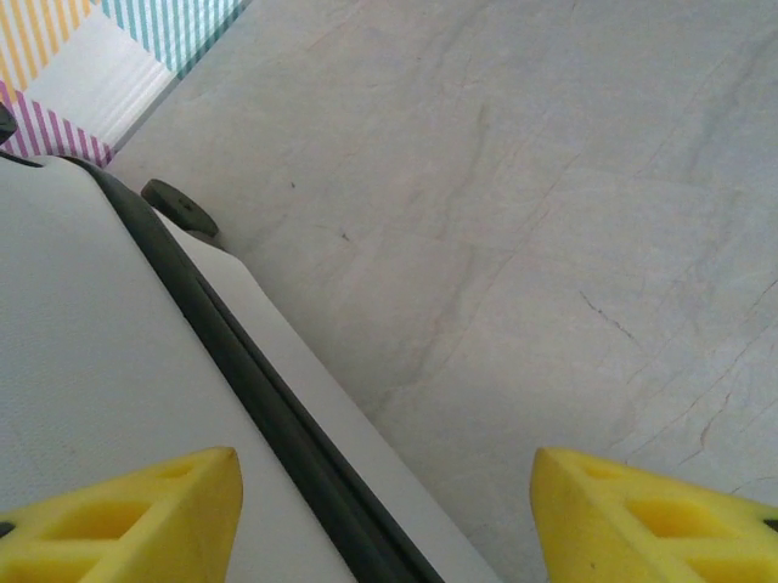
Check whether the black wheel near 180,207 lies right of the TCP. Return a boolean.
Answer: false
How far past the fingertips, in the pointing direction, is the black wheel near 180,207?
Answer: Estimated 10.5in.
